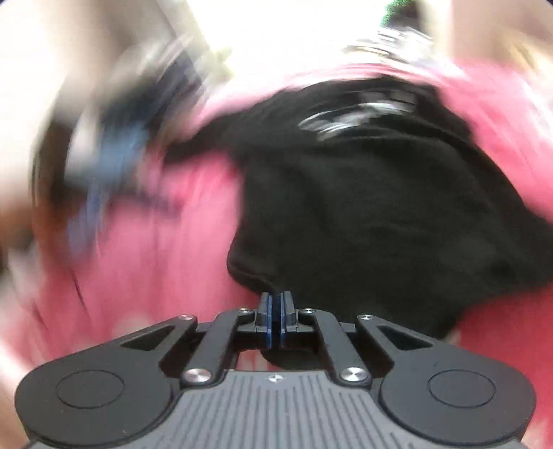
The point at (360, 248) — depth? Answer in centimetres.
Approximately 19.1 cm.

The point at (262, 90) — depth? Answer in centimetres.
Approximately 53.3 cm.

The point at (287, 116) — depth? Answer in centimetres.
Approximately 39.7 cm.

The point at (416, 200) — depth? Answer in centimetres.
Approximately 20.5 cm.

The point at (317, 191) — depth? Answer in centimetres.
Approximately 25.0 cm.

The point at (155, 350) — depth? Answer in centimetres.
Approximately 6.3 cm.

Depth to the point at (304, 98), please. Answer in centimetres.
That's 43.2 cm.

